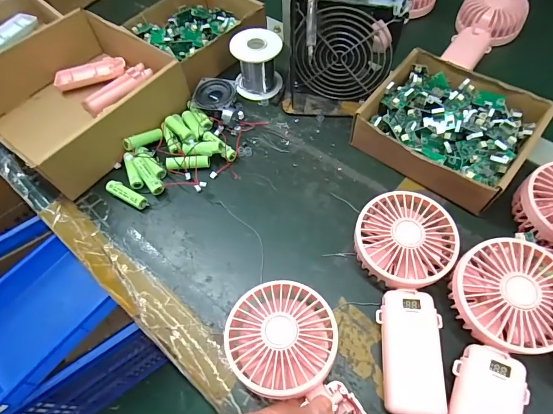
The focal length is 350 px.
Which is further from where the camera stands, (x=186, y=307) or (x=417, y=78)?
(x=417, y=78)

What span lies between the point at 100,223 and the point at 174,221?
0.083 meters

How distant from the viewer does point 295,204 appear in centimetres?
38.4

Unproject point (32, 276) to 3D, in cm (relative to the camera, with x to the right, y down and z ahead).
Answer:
(-54.3, 15.5, 77.7)

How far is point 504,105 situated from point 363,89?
153 mm

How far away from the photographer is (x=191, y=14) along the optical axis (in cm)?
50.8

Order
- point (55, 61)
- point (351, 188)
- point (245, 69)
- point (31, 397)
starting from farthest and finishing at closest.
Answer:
1. point (31, 397)
2. point (55, 61)
3. point (245, 69)
4. point (351, 188)

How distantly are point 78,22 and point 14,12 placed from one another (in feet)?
0.522

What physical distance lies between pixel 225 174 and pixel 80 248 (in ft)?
0.568

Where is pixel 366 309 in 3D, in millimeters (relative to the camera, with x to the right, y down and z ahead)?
(84, 95, 325)

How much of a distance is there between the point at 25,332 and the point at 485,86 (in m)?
0.951

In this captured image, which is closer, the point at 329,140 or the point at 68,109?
the point at 329,140

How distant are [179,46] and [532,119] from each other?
1.452 ft

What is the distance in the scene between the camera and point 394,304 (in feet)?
0.973

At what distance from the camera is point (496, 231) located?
352mm

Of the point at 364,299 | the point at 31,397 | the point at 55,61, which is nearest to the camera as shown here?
the point at 364,299

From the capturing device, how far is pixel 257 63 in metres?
0.440

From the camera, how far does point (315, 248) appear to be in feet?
1.174

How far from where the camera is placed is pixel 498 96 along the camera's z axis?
0.388 metres

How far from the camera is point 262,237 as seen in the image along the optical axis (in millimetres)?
365

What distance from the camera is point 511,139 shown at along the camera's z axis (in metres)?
0.359

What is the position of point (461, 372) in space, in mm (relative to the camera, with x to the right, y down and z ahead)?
(145, 129, 273)

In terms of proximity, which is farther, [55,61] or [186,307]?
[55,61]
